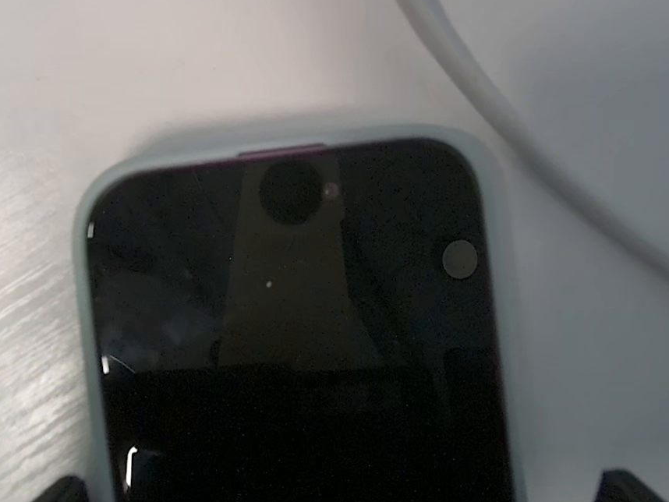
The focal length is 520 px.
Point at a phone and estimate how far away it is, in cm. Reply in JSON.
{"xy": [305, 480], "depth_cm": 9.0}
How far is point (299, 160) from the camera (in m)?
0.09
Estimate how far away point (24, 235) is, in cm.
9.3
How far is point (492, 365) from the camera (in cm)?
9.3
